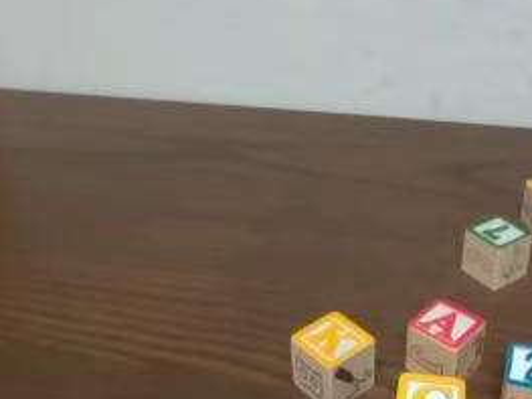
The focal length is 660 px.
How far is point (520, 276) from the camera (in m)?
0.407
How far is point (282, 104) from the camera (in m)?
0.645
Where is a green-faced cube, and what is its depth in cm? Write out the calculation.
Pixel: (496, 242)
Endpoints: (493, 288), (499, 218)
Span in pixels = √((499 - 493)² + (288 - 218)²) = 70 px
True span ≈ 4.3 cm
Distance = focal length × true span / span in pixels = 660 × 4.3 / 70 = 40.5 cm
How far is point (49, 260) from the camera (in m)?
0.423
